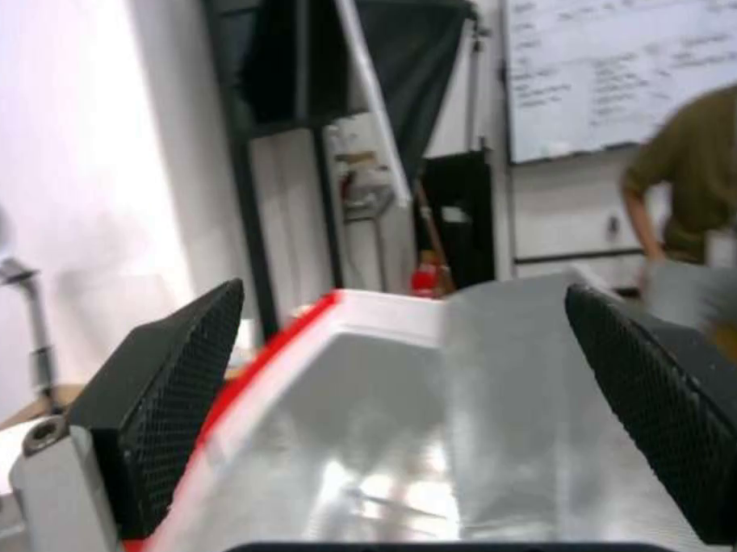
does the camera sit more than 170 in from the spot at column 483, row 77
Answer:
nope
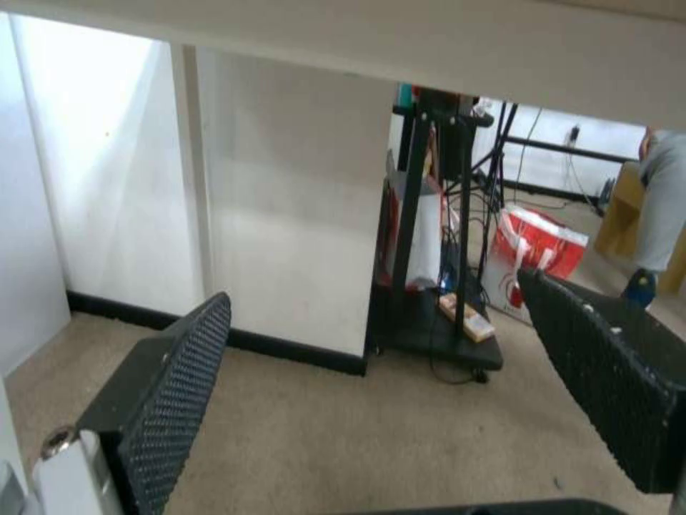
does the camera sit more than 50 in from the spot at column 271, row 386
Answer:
nope
